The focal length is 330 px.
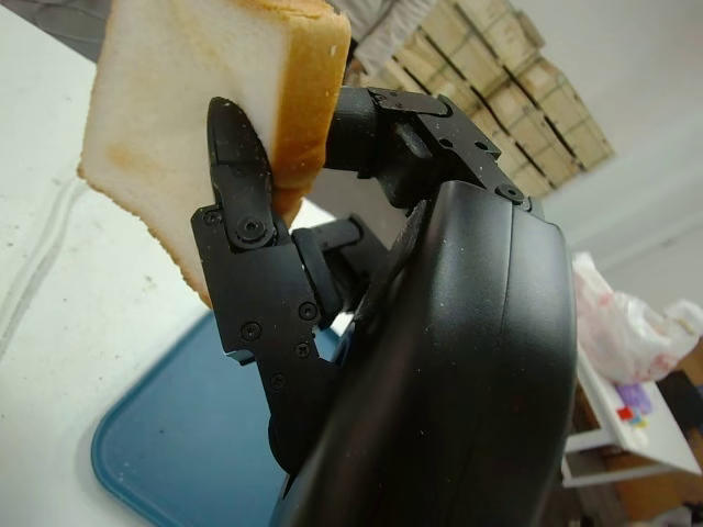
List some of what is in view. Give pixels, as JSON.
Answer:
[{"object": "toast", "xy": [198, 131]}]

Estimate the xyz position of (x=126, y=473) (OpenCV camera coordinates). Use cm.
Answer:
(-14.4, 14.3, 21.7)

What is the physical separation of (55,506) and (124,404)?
67 millimetres

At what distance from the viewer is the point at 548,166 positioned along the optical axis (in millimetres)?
3021

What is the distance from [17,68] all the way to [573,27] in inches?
136.67

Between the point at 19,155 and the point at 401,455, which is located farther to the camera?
the point at 19,155

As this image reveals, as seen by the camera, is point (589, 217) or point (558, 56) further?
point (589, 217)

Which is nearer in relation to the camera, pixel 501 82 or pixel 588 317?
pixel 588 317

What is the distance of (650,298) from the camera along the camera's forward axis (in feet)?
10.046

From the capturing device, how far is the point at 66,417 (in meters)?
0.214

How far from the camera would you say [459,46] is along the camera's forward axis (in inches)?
104.88

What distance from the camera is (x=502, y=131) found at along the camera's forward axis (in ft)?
9.636

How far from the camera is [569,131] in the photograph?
275.1 centimetres

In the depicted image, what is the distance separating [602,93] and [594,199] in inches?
38.41

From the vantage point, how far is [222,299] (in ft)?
0.230

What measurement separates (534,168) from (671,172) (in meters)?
1.188

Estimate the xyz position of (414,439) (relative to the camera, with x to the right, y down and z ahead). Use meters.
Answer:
(0.011, 0.028, 0.050)

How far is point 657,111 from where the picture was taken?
8.792 ft
